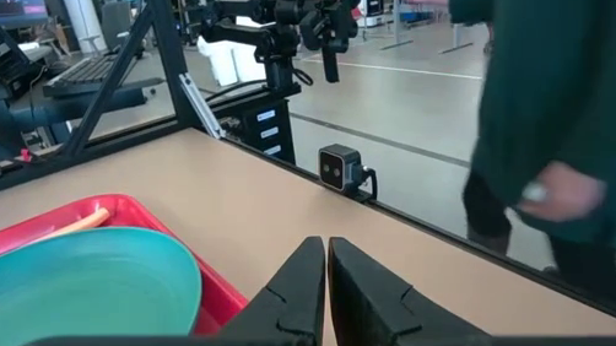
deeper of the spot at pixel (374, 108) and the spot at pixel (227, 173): spot at pixel (374, 108)
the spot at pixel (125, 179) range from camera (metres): 0.579
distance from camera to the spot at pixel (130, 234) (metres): 0.373
